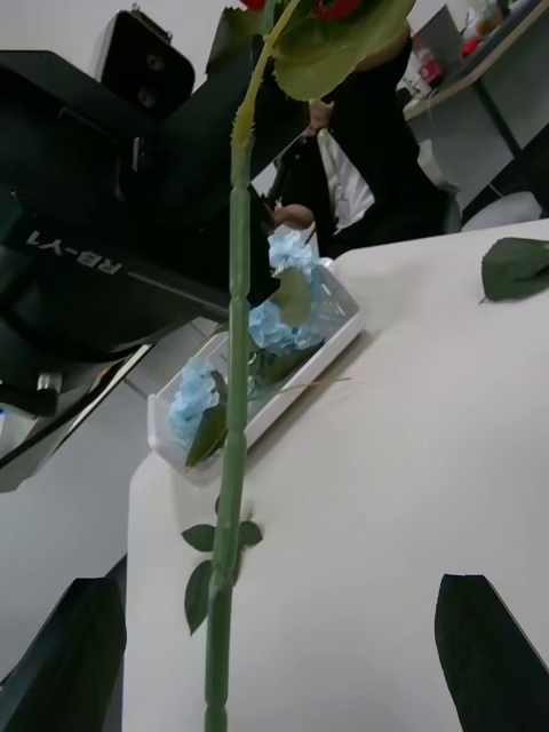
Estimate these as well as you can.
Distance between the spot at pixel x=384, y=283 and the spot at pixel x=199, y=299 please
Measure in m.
about 0.633 m

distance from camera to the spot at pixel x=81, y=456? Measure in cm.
about 245.3 cm

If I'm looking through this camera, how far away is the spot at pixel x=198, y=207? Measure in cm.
about 15.1 cm

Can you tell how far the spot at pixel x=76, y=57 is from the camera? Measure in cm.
about 193.2 cm

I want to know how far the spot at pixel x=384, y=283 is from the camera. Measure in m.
about 0.756 m

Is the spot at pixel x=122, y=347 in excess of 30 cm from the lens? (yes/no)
no

